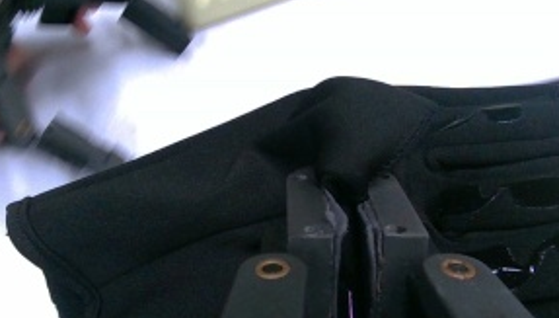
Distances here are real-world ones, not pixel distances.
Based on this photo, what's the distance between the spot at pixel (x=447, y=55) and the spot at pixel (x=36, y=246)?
22.9 cm
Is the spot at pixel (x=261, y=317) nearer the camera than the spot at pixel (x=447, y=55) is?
yes
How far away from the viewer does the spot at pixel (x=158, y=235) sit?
It's roughly 12.9 cm from the lens.
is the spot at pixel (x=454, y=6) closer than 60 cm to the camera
yes
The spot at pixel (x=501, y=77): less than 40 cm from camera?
yes
